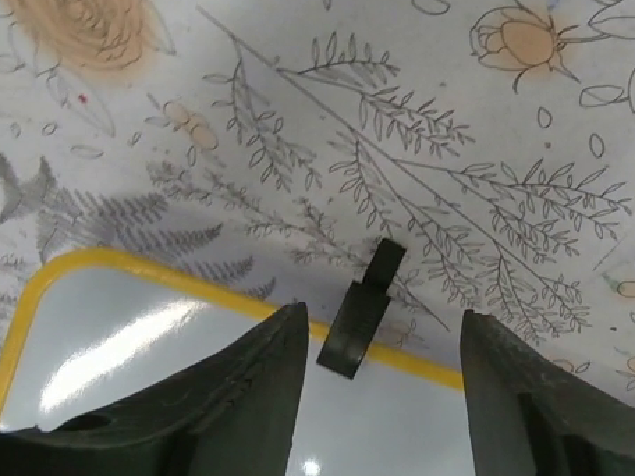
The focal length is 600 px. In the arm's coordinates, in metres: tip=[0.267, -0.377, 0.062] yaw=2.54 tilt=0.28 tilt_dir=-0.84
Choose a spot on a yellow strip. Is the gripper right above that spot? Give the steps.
Yellow strip: pixel (174, 280)
Spot straight below the gripper: (425, 203)
Gap right in the picture ≈ -0.073 m
Gap up in the picture ≈ -0.024 m
Picture right, in the arm's axes = (cos(yaw), sin(yaw)) = (cos(2.54), sin(2.54)) = (-0.824, 0.566)
Picture up, in the arm's axes = (-sin(yaw), cos(yaw)) = (-0.566, -0.824)
Move = gap right · picture right + gap up · picture up = -0.073 · (-0.824, 0.566) + (-0.024) · (-0.566, -0.824) = (0.074, -0.022) m
New position = tip + move = (0.267, -0.377) + (0.074, -0.022) = (0.341, -0.399) m
Distance to move = √(0.074² + (-0.022)²) = 0.077 m
Lined up (within 0.02 m)? 0.077 ≥ 0.02, so no
